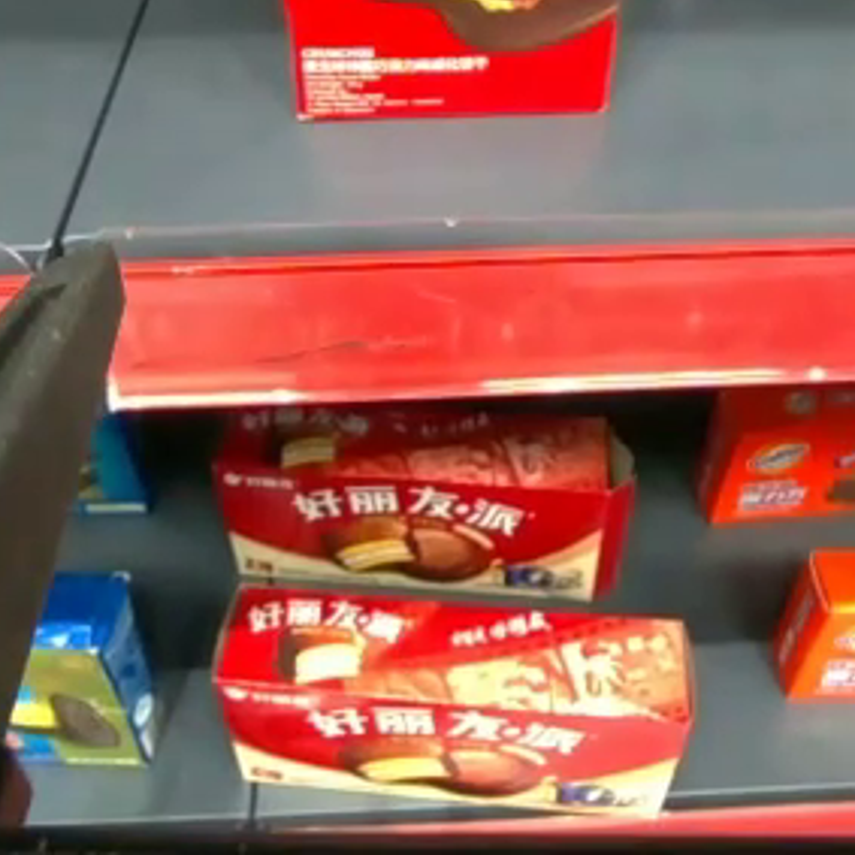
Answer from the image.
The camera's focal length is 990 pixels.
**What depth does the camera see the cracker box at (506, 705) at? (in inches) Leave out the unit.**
19.5

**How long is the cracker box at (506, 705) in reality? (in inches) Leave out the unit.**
9.4

